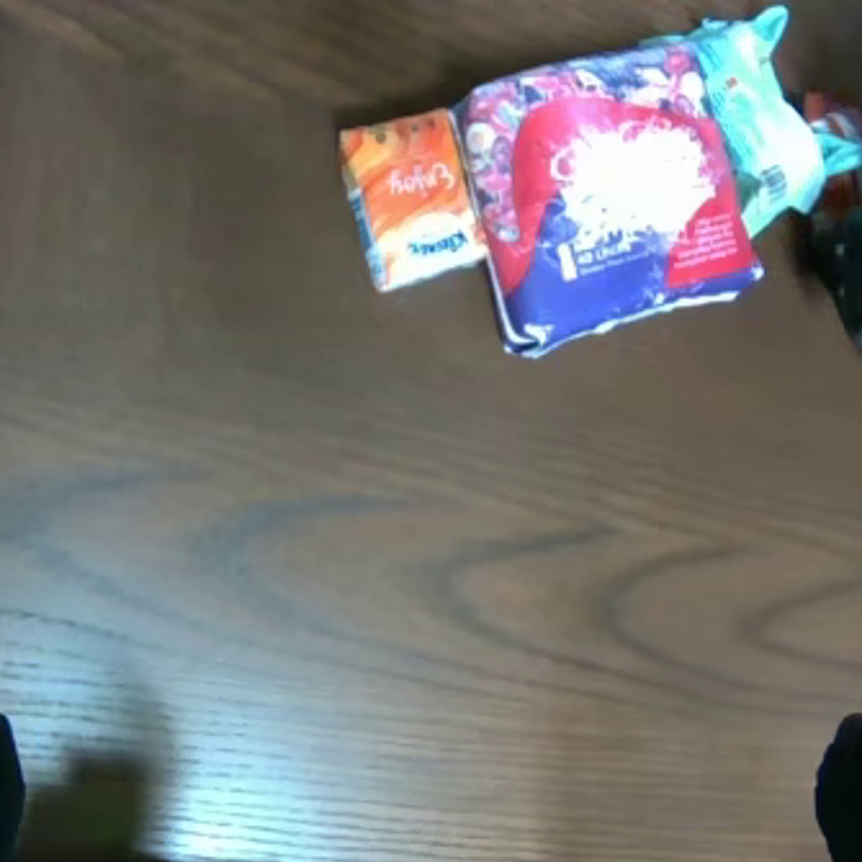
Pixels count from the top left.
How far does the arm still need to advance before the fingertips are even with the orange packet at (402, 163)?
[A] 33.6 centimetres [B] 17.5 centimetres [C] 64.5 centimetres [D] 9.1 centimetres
A
